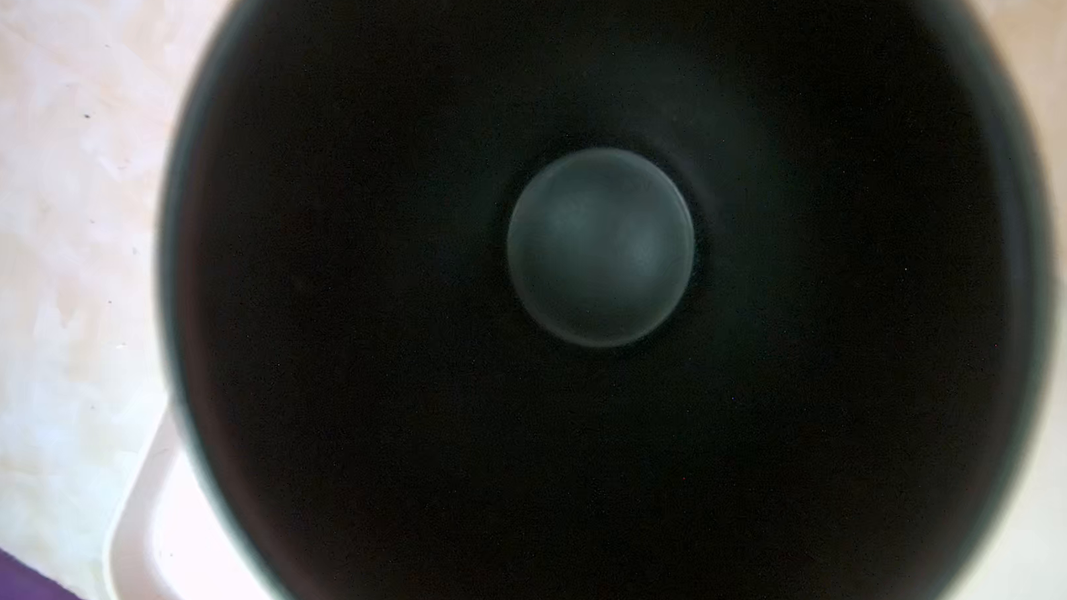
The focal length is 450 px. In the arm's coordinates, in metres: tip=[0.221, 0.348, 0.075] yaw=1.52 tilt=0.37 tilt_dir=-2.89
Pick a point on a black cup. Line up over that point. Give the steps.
Black cup: at (507, 544)
Spot straight below the gripper: (586, 409)
Offset right in the picture ~ -0.008 m
Offset up in the picture ~ 0.012 m, after correcting for the viewing angle (in raw pixels, the point is below the landing spot)
Picture right, in the arm's axes = (cos(yaw), sin(yaw)) = (cos(1.52), sin(1.52)) = (0.051, 0.999)
Picture up, in the arm's axes = (-sin(yaw), cos(yaw)) = (-0.999, 0.051)
Move = offset right * picture right + offset up * picture up = -0.008 * (0.051, 0.999) + 0.012 * (-0.999, 0.051) = (-0.012, -0.007) m
Goal = tip + move = (0.221, 0.348) + (-0.012, -0.007) = (0.209, 0.341) m
Length of the move = sqrt((-0.012)**2 + (-0.007)**2) = 0.014 m
Lined up before the move (within 0.02 m)? 0.014 < 0.02, so yes
